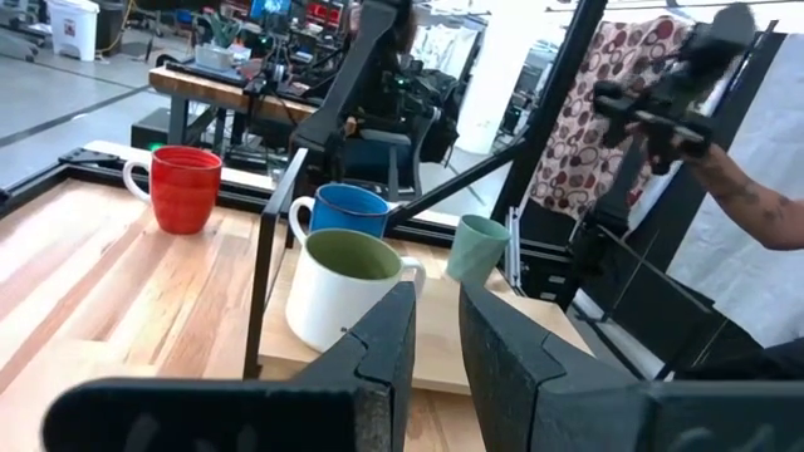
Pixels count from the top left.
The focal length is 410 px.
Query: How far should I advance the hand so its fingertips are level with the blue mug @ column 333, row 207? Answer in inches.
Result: Around 12.5 inches forward.
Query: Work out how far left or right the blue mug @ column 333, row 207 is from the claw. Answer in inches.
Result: 3.4 inches left, roughly.
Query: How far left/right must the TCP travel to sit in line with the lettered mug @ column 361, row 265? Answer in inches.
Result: 2.2 inches left, approximately.
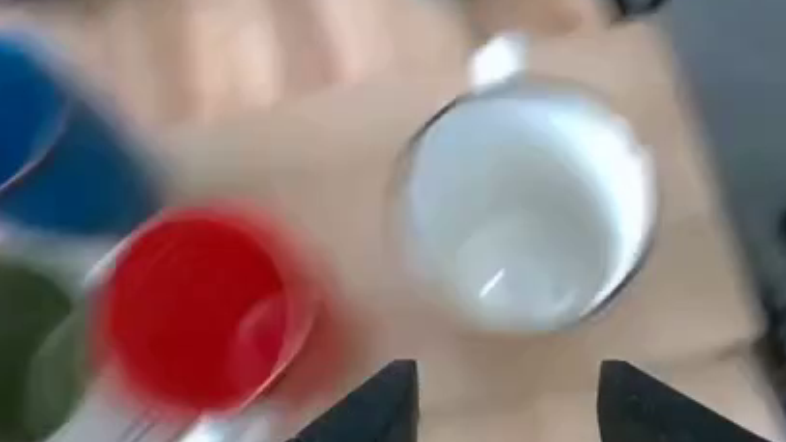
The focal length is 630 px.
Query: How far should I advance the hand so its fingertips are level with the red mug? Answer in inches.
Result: Around 5.8 inches forward.
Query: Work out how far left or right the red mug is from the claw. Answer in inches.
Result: 4.6 inches left, roughly.
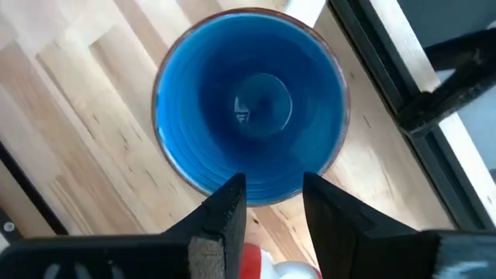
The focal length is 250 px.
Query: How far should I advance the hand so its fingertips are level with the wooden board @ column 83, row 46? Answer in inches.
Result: Around 5.3 inches forward.
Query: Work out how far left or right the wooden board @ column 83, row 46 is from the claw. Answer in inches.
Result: 6.2 inches left, roughly.
